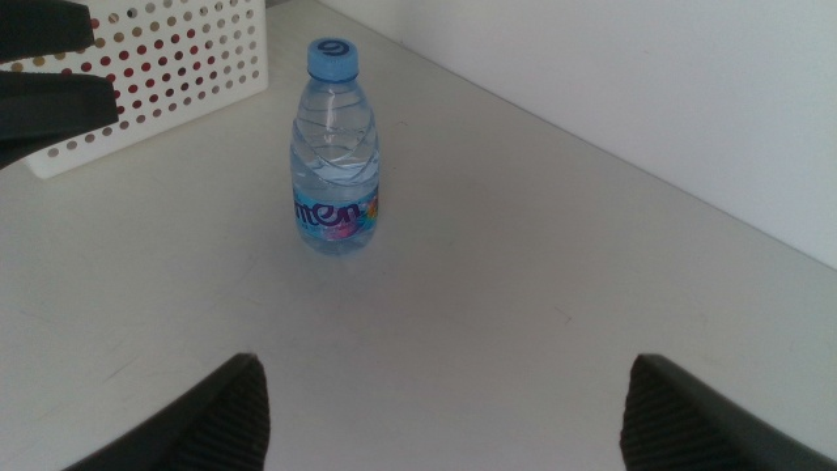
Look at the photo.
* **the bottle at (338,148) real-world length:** 160 millimetres.
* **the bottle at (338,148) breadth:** 62 millimetres.
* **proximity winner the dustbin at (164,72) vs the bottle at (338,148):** The bottle.
